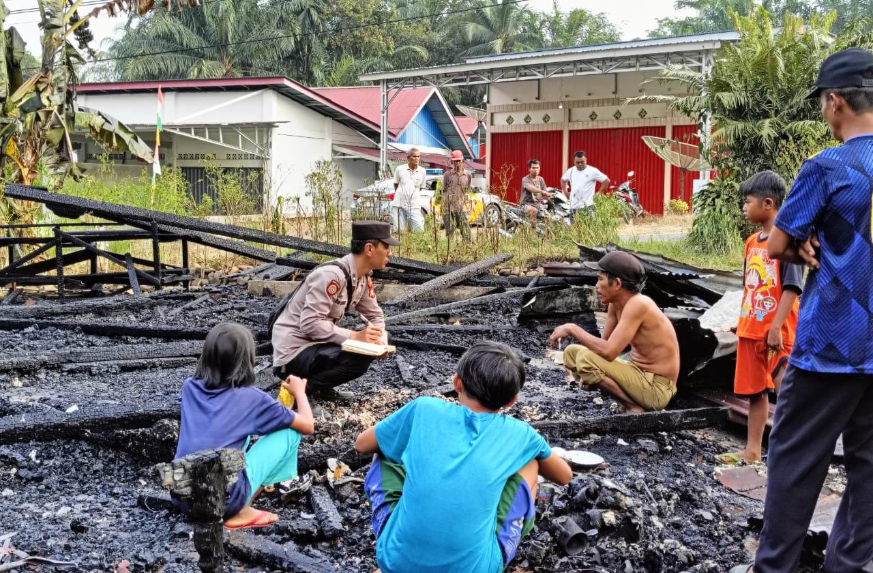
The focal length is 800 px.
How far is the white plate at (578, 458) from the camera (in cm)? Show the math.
Endpoints: (554, 452), (603, 458)
Real size ≈ 27.1 cm
Apparent size = √((603 - 554)² + (458 - 452)²) = 49 px
Depth = focal length × real size / apparent size = 800 × 27.1 / 49 = 442.4 cm
